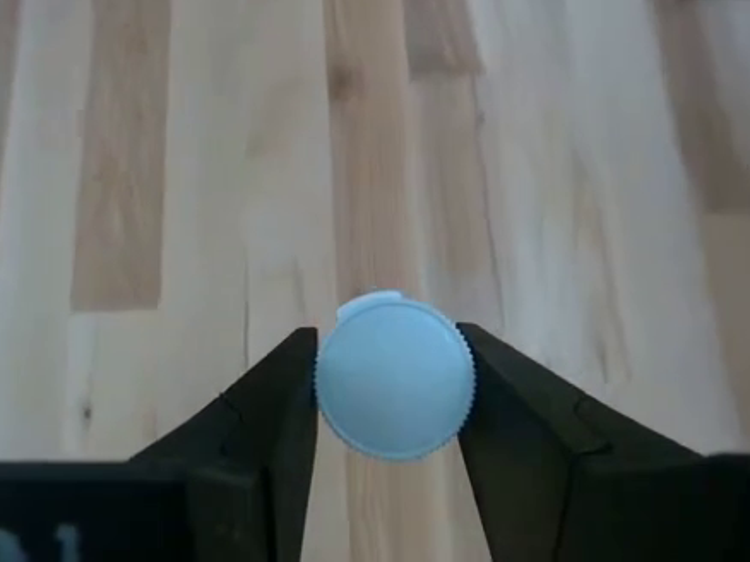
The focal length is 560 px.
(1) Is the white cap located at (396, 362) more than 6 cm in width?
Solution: no
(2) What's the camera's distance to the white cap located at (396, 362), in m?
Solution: approximately 0.090 m
